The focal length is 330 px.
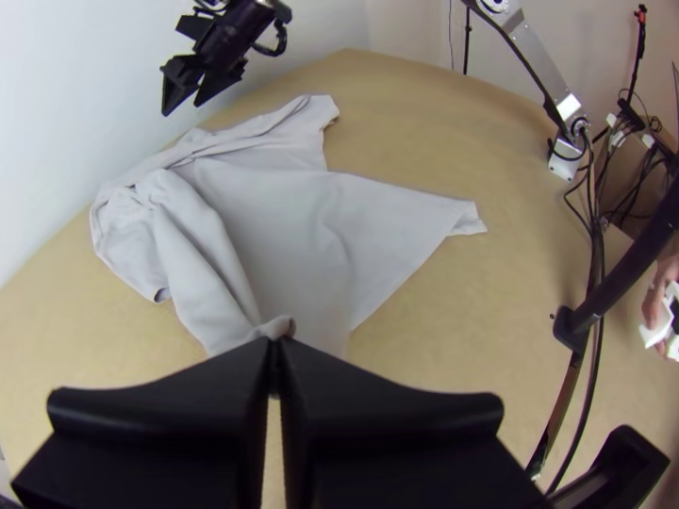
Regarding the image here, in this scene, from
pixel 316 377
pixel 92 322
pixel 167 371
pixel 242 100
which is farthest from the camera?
pixel 242 100

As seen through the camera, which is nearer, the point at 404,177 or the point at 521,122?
the point at 404,177

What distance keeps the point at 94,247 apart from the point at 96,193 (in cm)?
17.8

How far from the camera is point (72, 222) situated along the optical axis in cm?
44.6

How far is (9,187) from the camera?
330 mm

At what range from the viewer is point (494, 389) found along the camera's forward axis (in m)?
0.279

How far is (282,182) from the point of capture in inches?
18.34

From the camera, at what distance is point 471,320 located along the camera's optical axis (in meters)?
0.327

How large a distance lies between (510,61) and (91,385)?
1915 mm

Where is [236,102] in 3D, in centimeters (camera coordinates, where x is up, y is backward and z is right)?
(35.3, -66.4, -22.3)

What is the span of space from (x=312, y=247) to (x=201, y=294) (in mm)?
145

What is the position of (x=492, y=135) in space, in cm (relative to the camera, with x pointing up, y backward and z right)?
(22.3, -54.8, 30.3)

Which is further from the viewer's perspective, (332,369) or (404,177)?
(404,177)

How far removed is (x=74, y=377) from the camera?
0.910 feet

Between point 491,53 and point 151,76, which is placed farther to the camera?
point 491,53

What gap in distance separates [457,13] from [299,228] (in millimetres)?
1593

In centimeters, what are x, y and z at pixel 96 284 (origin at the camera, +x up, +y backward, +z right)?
(-4.2, -36.4, -33.6)

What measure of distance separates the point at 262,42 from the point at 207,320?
28.18 inches

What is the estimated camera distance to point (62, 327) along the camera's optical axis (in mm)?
318

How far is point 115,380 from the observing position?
0.282m

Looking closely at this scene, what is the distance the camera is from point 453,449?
0.139ft

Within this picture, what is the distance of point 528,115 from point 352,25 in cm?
69.8

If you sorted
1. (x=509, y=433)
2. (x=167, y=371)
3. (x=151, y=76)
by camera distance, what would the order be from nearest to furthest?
(x=509, y=433) < (x=167, y=371) < (x=151, y=76)
